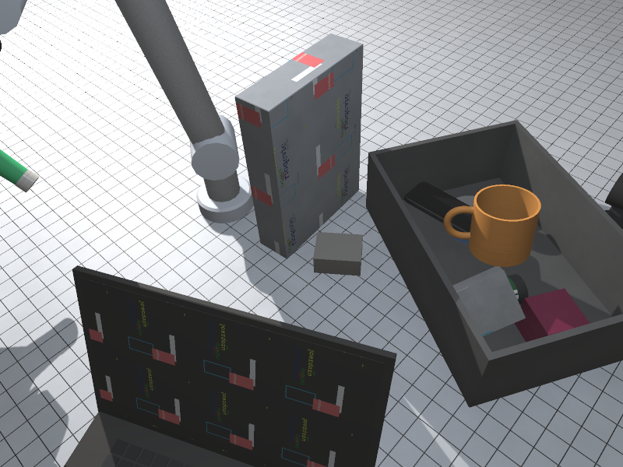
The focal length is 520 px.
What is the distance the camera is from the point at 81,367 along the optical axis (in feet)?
2.346

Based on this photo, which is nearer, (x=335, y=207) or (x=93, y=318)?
(x=93, y=318)

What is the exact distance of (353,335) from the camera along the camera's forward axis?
0.730m

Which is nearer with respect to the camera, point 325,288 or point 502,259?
point 502,259

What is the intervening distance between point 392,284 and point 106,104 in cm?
78.0

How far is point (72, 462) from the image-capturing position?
2.022 feet

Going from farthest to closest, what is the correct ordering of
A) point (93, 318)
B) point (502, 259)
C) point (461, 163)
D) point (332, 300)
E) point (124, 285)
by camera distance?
point (461, 163), point (332, 300), point (502, 259), point (93, 318), point (124, 285)

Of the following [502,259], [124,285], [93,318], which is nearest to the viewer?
[124,285]

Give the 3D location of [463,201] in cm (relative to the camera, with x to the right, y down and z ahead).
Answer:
(24.9, -5.3, 84.8)

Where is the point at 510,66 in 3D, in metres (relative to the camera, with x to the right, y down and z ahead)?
(0.457, -0.384, 1.191)

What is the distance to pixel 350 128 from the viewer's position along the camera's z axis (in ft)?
2.643

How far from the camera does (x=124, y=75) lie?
1238mm

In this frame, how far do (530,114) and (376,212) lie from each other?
455 mm

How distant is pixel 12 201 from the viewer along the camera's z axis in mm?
953

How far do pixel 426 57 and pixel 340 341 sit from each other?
945 millimetres

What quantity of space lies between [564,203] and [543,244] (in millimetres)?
80

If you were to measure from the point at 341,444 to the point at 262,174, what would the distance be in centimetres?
36.5

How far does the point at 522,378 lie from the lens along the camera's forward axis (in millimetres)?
632

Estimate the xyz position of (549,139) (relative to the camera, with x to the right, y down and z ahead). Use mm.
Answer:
(462, -182, 1005)

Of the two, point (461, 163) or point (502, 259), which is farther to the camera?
point (461, 163)

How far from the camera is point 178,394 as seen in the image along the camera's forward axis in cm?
59.0

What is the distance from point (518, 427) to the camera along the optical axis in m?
0.633

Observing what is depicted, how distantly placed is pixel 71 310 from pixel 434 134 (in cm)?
72.9
